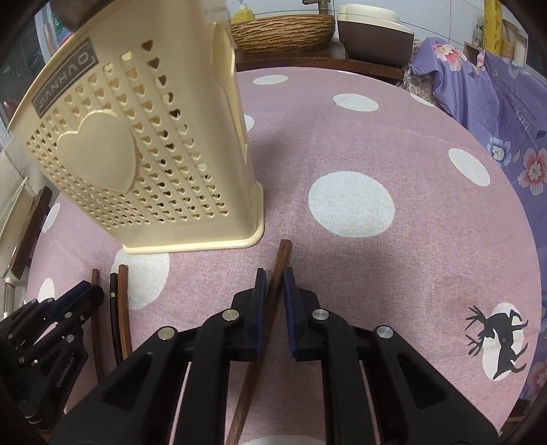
**Question:** I'm trying to tell which is farther from the camera, the point at (97, 210) or the point at (408, 217).
a: the point at (408, 217)
b: the point at (97, 210)
**Answer:** a: the point at (408, 217)

**Question:** Looking at this photo, what's the depth of the point at (299, 326)?
a: 7.2 cm
b: 13.2 cm
**Answer:** a: 7.2 cm

**Question:** Find the distance between the point at (365, 306) and the camera.
a: 11.2 cm
b: 23.7 cm
**Answer:** a: 11.2 cm

**Question:** Determine the distance from the point at (302, 173) to the point at (320, 317).
a: 6.6 cm
b: 3.2 cm
c: 13.5 cm
**Answer:** c: 13.5 cm

